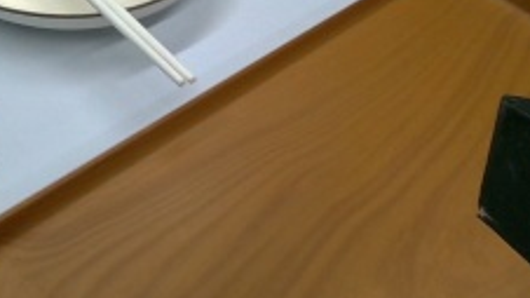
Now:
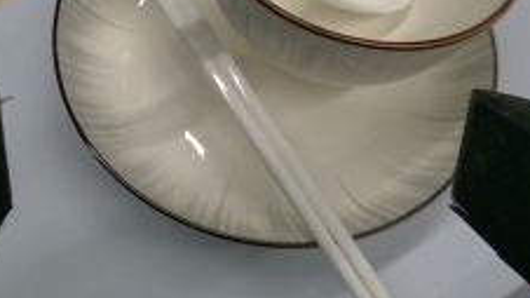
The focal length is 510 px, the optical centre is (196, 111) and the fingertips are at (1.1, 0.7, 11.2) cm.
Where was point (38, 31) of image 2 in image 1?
out of view
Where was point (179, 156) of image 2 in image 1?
[20, 1]
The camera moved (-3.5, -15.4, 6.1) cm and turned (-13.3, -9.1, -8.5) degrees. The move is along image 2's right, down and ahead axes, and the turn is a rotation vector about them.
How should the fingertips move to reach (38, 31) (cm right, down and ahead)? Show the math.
In image 1: out of view, so can't triangulate
Depth ≈ 24.2 cm
Right of the camera = (x - centre x) · depth / focal length = (38 - 196) · 24.2 / 510 = -7.5 cm
Down from the camera = (y - centre y) · depth / focal length = (31 - 111) · 24.2 / 510 = -3.8 cm
From the fingertips = (right, down, depth) - fingertips = (-7.5, -3.8, 24.2) - (1.1, 0.7, 11.2) = (-8.6, -4.5, 13.0) cm
Between the fingers? no
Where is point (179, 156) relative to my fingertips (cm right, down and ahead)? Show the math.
In image 1: (20, 1)
Lens distortion: small
Corrected for the turn = (20, 1) rotated by (13.3, 9.1, 8.5) degrees = (123, -145)
Disparity in y = -145 - 156 = -301 px
Pixels from centre = -145 - 111 = -256 px
Depth = (focal length · move down - pixels from centre · move ahead) / disparity = (510 · (-15.4) - (-256) · 6.1) / (-301) = (-7854 - (-1561.6)) / (-301) = -6292.4 / (-301) = 20.9 cm
Right of the camera = (x - centre x) · depth / focal length = (179 - 196) · 20.9 / 510 = -0.7 cm
Down from the camera = (y - centre y) · depth / focal length = (156 - 111) · 20.9 / 510 = 1.8 cm
From the fingertips = (right, down, depth) - fingertips = (-0.7, 1.8, 20.9) - (1.1, 0.7, 11.2) = (-1.8, 1.1, 9.7) cm
Between the fingers? no
